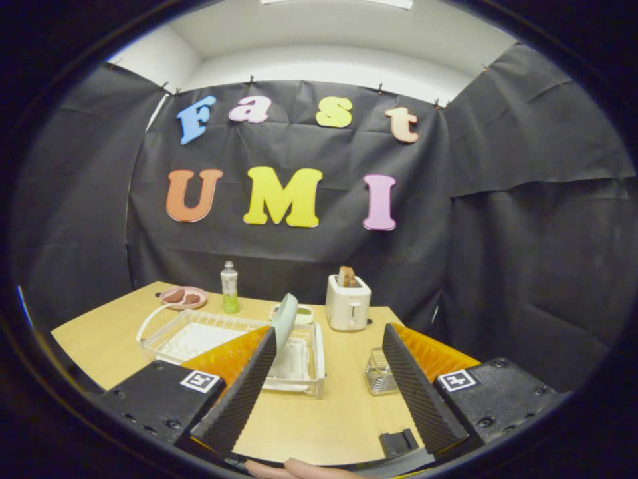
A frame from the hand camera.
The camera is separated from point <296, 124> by 98.3 centimetres.
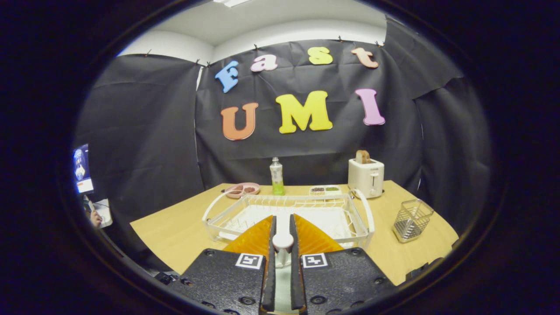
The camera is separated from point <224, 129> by 99.7 centimetres.
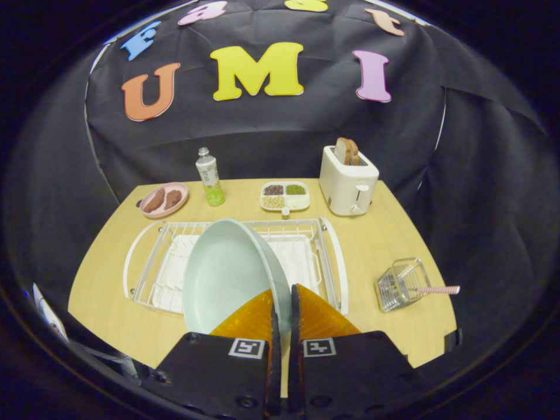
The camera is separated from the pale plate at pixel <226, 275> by 20.6 centimetres.
